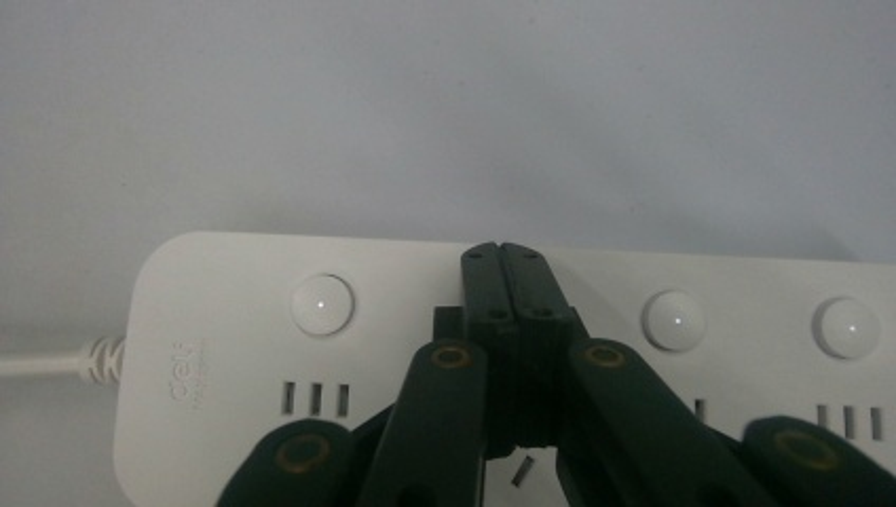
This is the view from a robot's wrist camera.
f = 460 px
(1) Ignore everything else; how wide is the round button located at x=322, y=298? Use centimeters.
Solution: about 1.4 centimeters
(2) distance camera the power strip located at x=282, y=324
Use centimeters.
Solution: about 10.8 centimeters
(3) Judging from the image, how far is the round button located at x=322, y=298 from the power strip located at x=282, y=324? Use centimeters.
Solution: about 1.1 centimeters
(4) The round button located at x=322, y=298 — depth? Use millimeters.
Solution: about 108 millimeters
